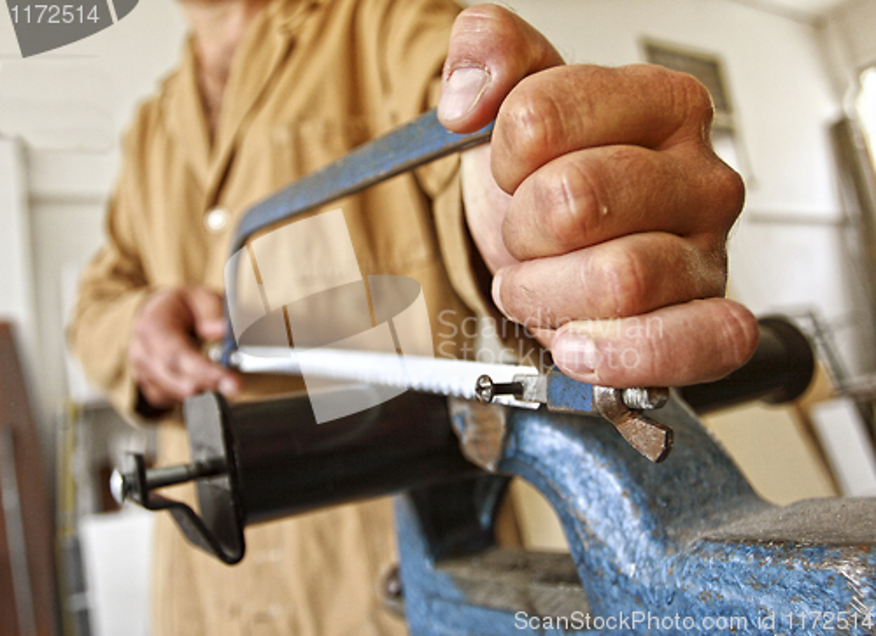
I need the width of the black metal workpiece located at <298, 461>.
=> Edge to edge, the black metal workpiece located at <298, 461> spans 0.067 meters.
